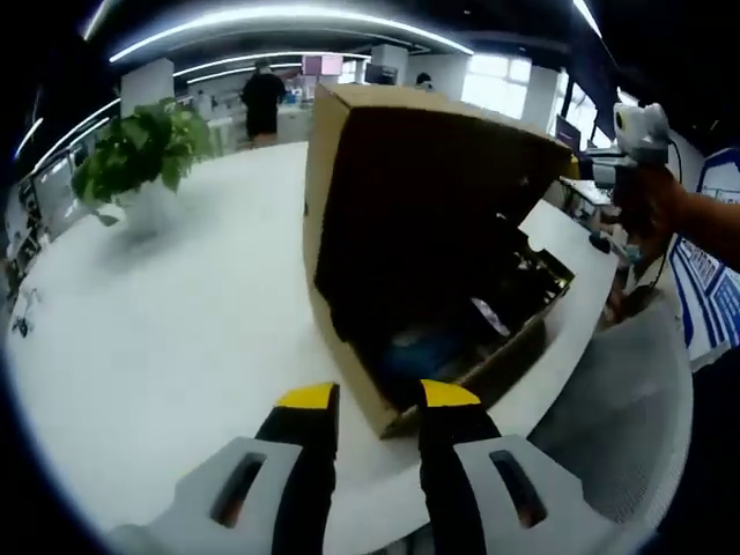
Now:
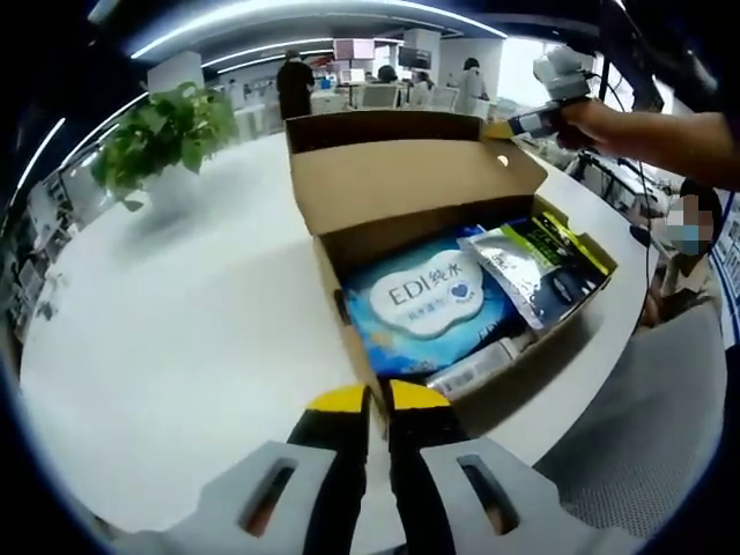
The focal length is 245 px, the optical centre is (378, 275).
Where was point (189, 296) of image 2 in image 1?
[174, 317]
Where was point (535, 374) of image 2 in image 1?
[505, 373]
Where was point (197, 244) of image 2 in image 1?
[176, 264]
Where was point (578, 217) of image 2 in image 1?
[538, 236]
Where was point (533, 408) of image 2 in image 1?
[507, 403]
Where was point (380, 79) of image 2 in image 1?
hidden
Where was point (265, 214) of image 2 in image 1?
[243, 235]
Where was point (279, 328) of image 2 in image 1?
[270, 347]
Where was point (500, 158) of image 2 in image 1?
moved
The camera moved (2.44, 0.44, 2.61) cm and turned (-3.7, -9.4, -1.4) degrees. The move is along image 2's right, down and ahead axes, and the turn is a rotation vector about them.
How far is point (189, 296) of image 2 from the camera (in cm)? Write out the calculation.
In image 1: (174, 317)
Lens distortion: too large to triangulate
Depth ≈ 25.8 cm
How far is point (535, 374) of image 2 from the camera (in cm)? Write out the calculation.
In image 1: (505, 373)
Lens distortion: too large to triangulate
Depth ≈ 19.4 cm
